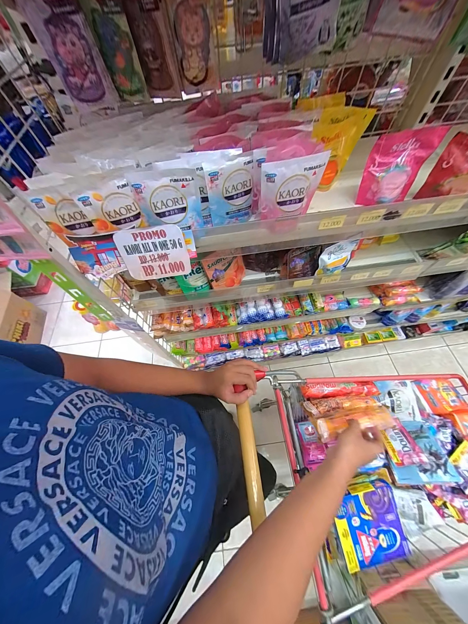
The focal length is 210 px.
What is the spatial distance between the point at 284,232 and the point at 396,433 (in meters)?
0.59

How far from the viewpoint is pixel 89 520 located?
0.17m

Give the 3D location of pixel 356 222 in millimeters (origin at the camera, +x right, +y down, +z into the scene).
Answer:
(262, -191, 439)

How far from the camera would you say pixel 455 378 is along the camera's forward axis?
2.071ft

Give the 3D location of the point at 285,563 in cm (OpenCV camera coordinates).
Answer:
(6.4, 31.5, 25.8)

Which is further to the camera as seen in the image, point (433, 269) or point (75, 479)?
point (433, 269)

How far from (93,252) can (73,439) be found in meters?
0.34

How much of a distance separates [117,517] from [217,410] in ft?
0.85

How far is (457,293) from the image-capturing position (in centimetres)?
85.4

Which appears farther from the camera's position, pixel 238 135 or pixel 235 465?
pixel 235 465

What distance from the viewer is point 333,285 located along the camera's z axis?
0.64 m

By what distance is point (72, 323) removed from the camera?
1.86 meters

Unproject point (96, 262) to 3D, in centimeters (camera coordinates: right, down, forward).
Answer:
(-28.2, -10.1, 42.1)

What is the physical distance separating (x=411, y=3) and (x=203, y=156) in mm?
508

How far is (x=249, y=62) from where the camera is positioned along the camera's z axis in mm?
546

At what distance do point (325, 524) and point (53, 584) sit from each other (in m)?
0.31

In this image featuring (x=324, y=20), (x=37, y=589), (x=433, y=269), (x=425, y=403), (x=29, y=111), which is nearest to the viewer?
(x=37, y=589)

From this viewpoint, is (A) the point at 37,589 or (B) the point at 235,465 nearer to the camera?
(A) the point at 37,589

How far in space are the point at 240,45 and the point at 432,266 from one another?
31.00 inches

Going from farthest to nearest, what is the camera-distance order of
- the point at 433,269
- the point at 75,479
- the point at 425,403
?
the point at 433,269
the point at 425,403
the point at 75,479

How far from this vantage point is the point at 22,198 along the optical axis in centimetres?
34.7

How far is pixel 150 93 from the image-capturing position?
19.08 inches

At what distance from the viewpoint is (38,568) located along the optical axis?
5.09 inches
